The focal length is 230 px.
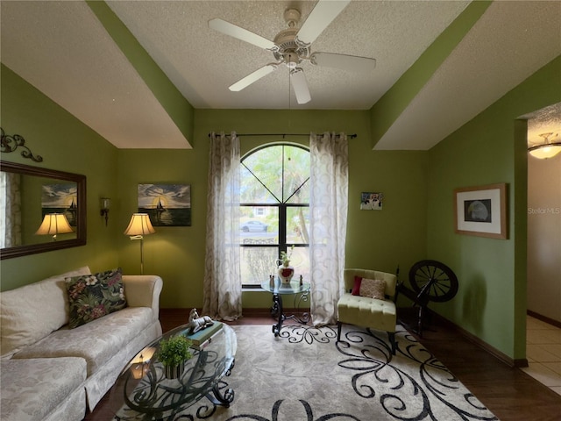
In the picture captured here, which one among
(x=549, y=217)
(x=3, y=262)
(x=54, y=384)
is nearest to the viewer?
(x=54, y=384)

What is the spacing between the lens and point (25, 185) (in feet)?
7.15

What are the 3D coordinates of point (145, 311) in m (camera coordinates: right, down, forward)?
(-1.43, 1.08, 2.45)

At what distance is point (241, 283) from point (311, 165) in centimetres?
202

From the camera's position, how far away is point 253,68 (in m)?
2.42

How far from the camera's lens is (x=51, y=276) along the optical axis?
243 cm

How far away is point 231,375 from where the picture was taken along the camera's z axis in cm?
212

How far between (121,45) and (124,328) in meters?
2.46

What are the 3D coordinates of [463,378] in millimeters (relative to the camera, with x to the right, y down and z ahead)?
(1679, 1542, 2111)

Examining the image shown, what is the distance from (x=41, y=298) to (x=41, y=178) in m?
1.18

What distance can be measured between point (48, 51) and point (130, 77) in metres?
0.56

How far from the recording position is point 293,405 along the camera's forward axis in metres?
1.81

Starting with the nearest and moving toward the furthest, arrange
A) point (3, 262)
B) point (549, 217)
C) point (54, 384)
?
point (54, 384) → point (3, 262) → point (549, 217)

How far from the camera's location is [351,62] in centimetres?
166

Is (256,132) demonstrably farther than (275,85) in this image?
Yes

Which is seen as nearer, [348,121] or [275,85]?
[275,85]

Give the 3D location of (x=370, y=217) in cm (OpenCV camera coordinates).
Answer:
(135, 10, 346)

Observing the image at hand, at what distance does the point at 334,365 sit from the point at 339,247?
144 cm

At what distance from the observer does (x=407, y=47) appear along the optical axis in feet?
7.00

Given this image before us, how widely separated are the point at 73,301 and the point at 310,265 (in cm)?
262

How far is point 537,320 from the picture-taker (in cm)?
314

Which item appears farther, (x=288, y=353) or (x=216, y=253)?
(x=216, y=253)

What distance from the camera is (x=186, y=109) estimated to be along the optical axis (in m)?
3.16
